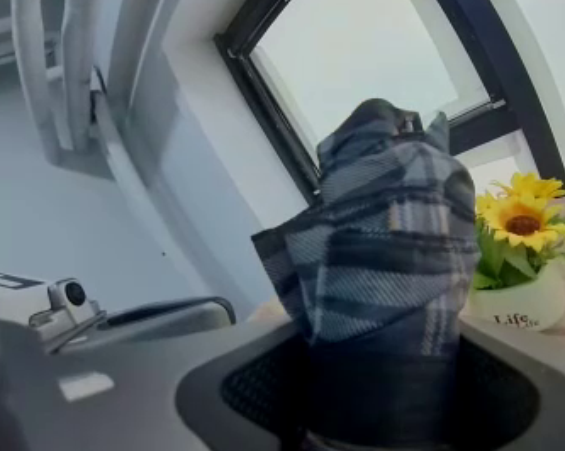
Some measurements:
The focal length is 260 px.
estimated depth of the spot at pixel (x=464, y=144):
597 mm.
distance camera to the spot at pixel (x=279, y=133):
1076 mm.
far object the spot at pixel (x=492, y=299) vs the spot at pixel (x=335, y=311):
The spot at pixel (x=492, y=299).
